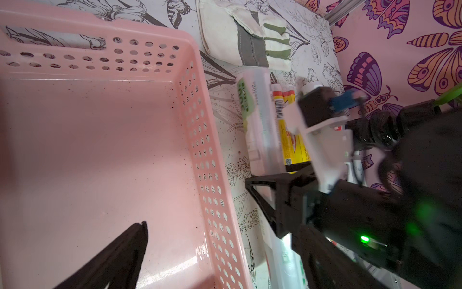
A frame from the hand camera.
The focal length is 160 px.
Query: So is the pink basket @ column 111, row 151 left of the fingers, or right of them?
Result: left
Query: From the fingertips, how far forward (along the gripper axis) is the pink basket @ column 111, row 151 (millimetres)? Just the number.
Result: 109
